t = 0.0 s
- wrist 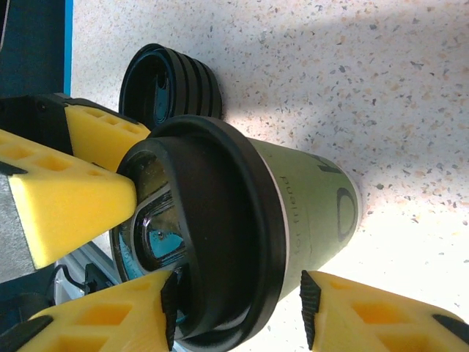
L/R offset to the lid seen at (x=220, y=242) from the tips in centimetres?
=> About 0.6 centimetres to the left.
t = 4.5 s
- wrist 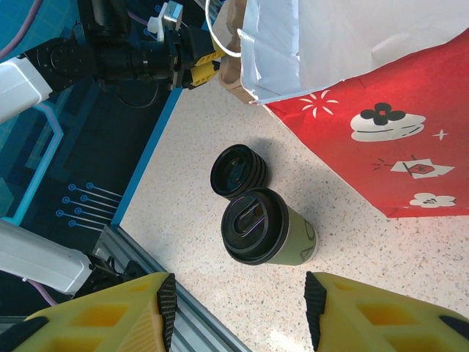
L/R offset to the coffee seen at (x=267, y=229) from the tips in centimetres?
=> Should be 3.1 centimetres to the right.
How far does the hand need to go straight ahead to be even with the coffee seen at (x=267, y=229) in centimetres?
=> Around 17.2 centimetres forward.
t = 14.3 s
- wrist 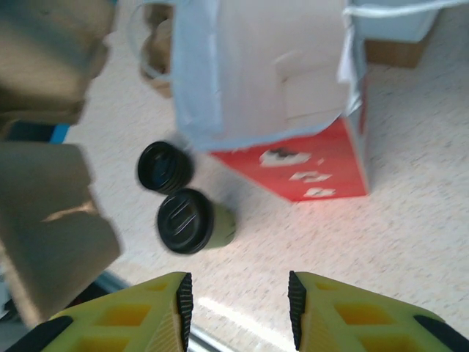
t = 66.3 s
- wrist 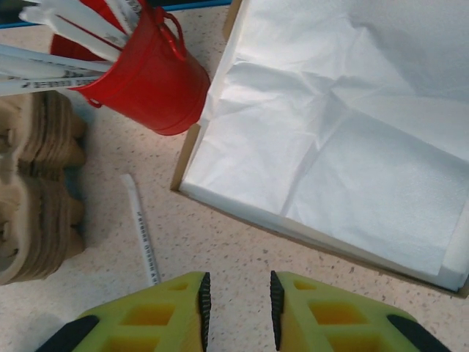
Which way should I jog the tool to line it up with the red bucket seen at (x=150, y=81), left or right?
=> Left!
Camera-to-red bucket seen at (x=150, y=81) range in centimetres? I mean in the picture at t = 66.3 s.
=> About 23.6 centimetres from the camera.
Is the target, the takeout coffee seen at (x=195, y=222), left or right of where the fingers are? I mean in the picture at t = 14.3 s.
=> Going by the photo, left.
